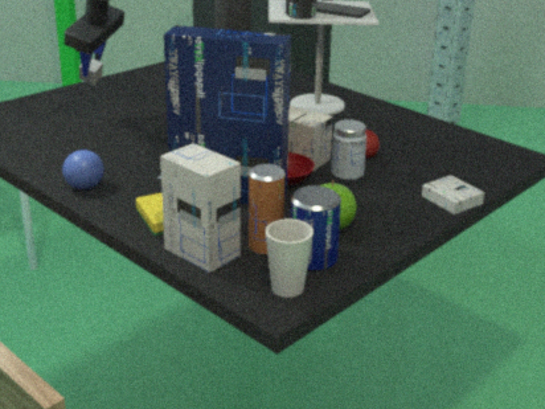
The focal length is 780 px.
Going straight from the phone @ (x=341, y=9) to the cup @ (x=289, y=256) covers 0.76 m.
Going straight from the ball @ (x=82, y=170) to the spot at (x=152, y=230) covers 0.19 m.
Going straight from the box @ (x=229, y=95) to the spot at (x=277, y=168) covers 0.17 m.
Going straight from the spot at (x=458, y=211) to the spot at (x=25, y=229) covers 1.84 m.
